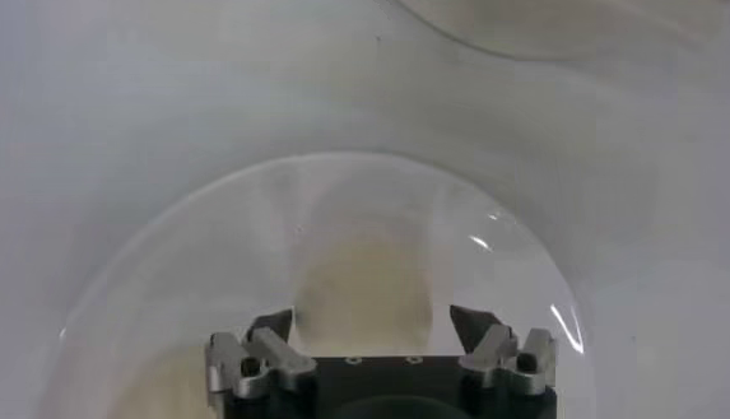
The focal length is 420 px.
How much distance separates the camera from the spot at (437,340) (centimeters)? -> 25.7
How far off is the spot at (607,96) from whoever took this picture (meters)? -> 0.293
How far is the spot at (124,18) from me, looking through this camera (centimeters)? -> 22.3
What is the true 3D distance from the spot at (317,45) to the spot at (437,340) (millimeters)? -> 191
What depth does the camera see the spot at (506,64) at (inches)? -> 10.8
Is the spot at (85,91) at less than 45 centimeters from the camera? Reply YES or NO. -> YES.
